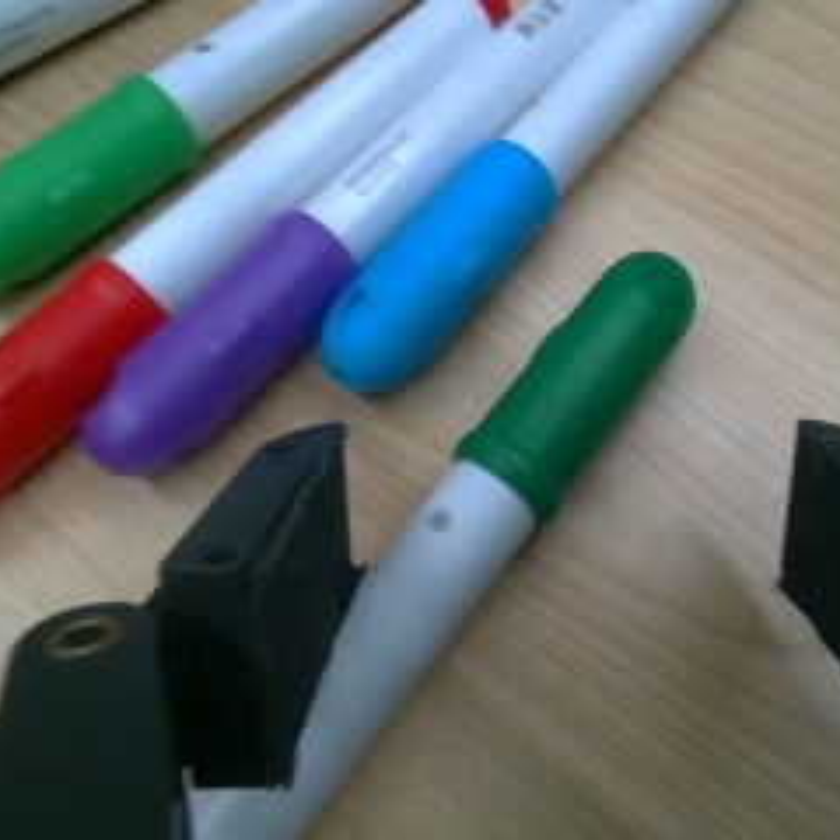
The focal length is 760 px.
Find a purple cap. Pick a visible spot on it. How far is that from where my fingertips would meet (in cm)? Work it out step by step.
Where the fingertips would meet: pixel (562, 478), depth ≈ 11.2 cm
Purple cap: pixel (201, 365), depth ≈ 11.0 cm
Forward = object depth − fingertip depth = 11.0 − 11.2 = -0.2 cm
Right of the fingertips ≈ -5.2 cm
Down from the fingertips ≈ -1.6 cm
Straight-line distance = √(forward² + right² + down²) = √((-0.2)² + (-5.2)² + (-1.6)²) = 5.4 cm
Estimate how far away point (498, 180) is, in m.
0.123
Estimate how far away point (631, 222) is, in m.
0.139
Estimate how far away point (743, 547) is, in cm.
11.6
